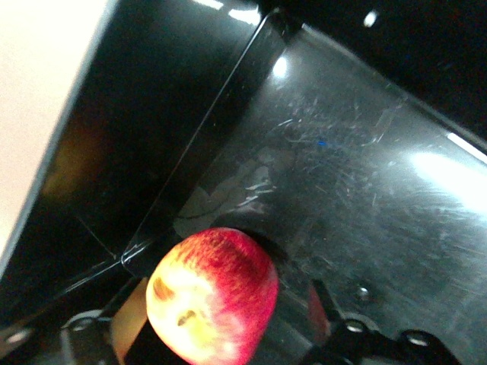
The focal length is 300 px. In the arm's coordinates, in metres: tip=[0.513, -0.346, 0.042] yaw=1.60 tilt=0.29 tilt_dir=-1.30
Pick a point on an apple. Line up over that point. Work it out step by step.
Apple: at (213, 296)
Spot straight below the gripper: (227, 297)
Error right in the picture ≈ 0.003 m
Error up in the picture ≈ 0.016 m
Picture right, in the arm's axes = (cos(yaw), sin(yaw)) = (cos(1.60), sin(1.60)) = (-0.029, 1.000)
Picture up, in the arm's axes = (-sin(yaw), cos(yaw)) = (-1.000, -0.029)
Move = error right × picture right + error up × picture up = 0.003 × (-0.029, 1.000) + 0.016 × (-1.000, -0.029) = (-0.016, 0.003) m
Target = tip + move = (0.513, -0.346) + (-0.016, 0.003) = (0.497, -0.343) m
Length of the move = √((-0.016)² + 0.003²) = 0.016 m
Already lined up (within 0.02 m)? 0.016 < 0.02, so yes
